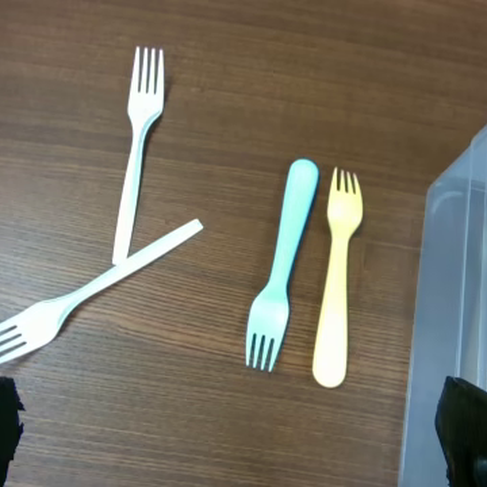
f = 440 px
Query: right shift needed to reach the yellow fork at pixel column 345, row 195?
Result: Yes
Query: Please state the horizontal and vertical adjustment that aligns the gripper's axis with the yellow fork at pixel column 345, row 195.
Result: 0.084 metres to the right, then 0.036 metres down
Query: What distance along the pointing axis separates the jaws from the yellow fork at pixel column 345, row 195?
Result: Around 0.232 metres
